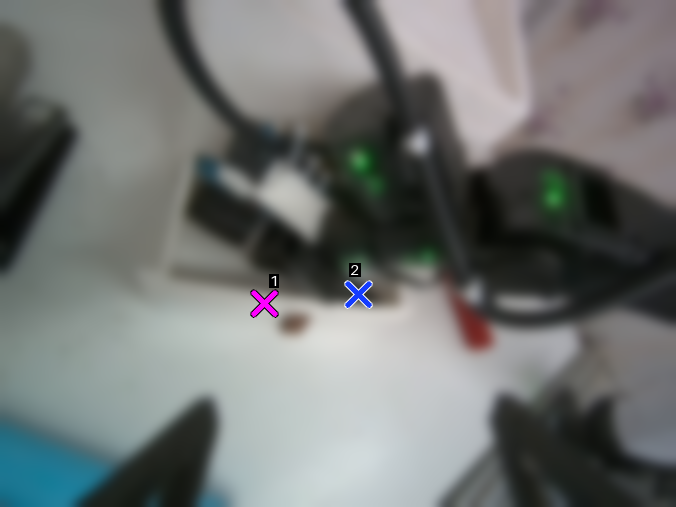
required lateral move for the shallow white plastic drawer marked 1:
Left
